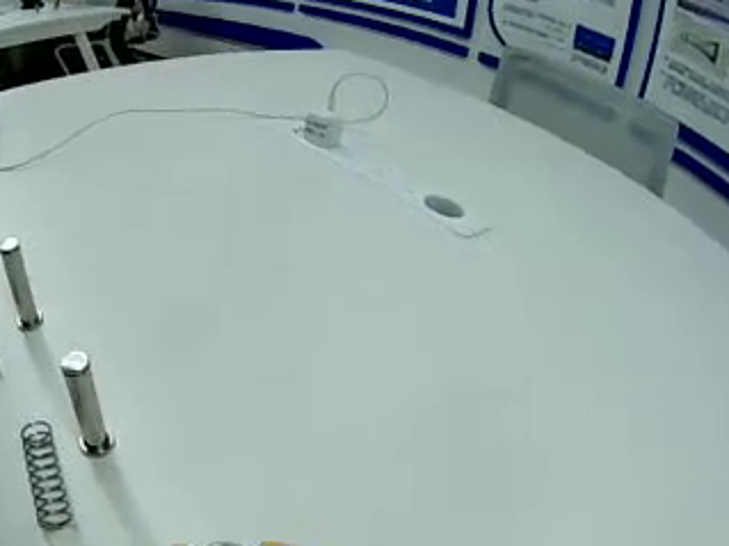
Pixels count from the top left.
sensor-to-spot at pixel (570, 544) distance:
0.204 m
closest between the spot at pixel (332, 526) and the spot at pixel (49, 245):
The spot at pixel (332, 526)
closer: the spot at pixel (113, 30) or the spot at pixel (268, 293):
The spot at pixel (268, 293)
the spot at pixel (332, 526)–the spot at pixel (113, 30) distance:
2.669 m
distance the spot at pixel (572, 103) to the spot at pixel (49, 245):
0.977 m
